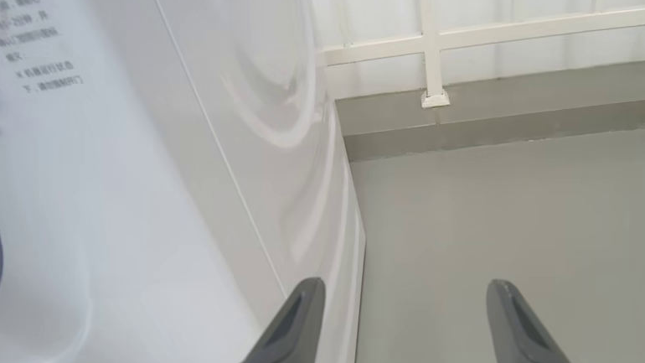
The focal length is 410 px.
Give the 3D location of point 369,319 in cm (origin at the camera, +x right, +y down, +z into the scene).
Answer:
(6.9, 21.1, 60.5)

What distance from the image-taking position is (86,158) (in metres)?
0.222

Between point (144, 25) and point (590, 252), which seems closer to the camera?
point (144, 25)

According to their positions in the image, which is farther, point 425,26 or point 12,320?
point 425,26

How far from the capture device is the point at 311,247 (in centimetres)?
41.6

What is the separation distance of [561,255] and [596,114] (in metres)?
0.456

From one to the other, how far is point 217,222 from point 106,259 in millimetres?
68

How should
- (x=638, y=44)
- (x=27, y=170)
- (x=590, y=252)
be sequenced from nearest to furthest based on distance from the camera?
1. (x=27, y=170)
2. (x=590, y=252)
3. (x=638, y=44)

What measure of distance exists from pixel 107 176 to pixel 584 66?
1206 mm

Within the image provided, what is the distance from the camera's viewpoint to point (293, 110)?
430 millimetres

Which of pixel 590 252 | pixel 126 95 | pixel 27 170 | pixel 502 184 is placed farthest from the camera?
pixel 502 184

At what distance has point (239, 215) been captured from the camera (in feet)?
0.907

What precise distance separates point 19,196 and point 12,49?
0.102 m

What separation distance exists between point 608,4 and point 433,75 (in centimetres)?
43.6

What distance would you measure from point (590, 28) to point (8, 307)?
1.152 m

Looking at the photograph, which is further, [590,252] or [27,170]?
[590,252]

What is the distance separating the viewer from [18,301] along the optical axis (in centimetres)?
32.2

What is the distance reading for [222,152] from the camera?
268mm

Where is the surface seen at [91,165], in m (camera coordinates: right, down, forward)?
(-0.110, -0.006, 0.223)

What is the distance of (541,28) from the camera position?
37.81 inches

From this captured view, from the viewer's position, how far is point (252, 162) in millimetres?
308

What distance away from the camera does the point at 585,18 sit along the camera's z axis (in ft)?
3.075

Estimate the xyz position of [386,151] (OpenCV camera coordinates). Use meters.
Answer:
(0.160, -0.074, 1.047)
